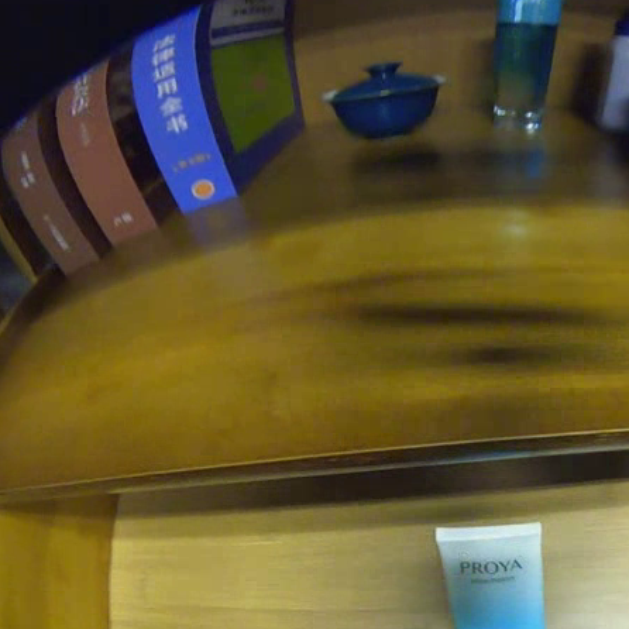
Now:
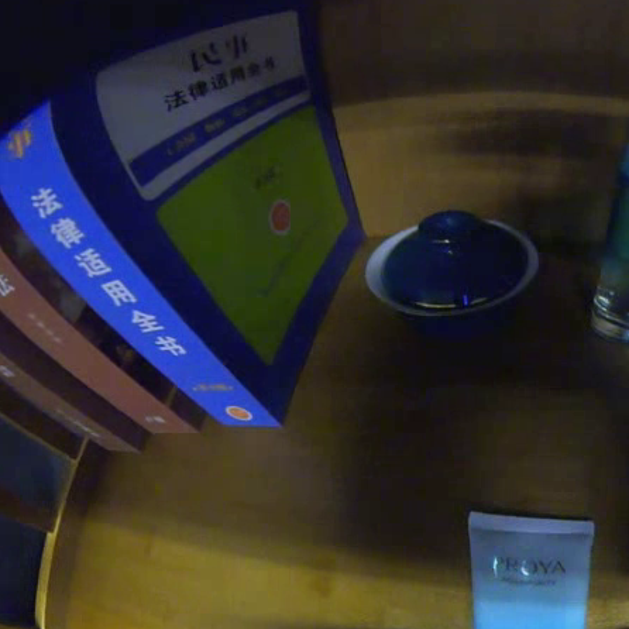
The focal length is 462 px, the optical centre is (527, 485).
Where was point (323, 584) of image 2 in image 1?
[264, 257]
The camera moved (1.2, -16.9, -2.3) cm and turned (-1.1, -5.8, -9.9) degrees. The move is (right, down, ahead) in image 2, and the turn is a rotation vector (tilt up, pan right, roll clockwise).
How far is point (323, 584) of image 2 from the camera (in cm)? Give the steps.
Same point in image 1: (264, 257)
Lens distortion: too large to triangulate
Depth: about 17.1 cm
